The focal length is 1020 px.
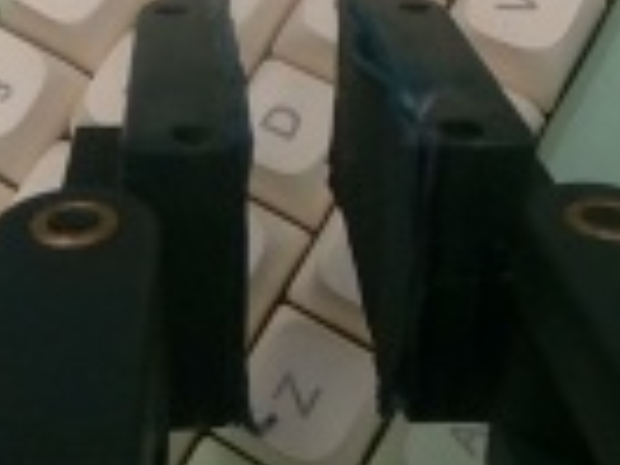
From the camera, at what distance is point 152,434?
63mm

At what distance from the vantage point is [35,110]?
0.132 meters

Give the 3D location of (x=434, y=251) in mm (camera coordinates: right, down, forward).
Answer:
(10, 1, 84)

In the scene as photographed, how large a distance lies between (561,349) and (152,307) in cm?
2.8

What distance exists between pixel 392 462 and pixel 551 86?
0.165 ft

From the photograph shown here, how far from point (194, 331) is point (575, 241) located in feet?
0.103

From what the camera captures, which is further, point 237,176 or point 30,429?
point 237,176

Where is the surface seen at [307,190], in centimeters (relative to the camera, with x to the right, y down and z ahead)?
(-0.1, -0.5, 12.8)

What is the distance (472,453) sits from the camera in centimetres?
11.7

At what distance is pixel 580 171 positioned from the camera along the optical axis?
125 millimetres

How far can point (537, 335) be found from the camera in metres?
0.078

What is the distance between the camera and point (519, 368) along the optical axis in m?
0.085

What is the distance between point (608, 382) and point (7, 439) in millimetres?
37

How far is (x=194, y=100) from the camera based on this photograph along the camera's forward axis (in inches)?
3.42

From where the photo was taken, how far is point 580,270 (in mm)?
73

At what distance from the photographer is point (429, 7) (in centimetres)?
10.2

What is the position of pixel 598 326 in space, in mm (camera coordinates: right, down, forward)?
(19, 6, 68)

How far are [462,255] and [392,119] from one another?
1.3 centimetres
